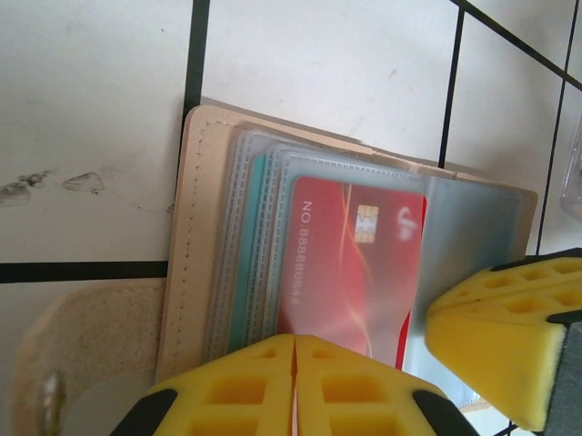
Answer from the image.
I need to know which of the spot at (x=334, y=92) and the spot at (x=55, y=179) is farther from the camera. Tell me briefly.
I'd go with the spot at (x=334, y=92).
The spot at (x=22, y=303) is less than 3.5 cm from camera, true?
no
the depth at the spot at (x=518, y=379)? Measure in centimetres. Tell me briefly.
10.2 cm, roughly.
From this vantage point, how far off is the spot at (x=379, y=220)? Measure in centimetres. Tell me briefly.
The depth is 10.8 cm.
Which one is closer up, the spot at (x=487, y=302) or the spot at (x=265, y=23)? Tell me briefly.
The spot at (x=265, y=23), by the look of it.
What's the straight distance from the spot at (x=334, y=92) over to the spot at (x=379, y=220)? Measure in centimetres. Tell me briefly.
Around 4.0 cm, point to point.
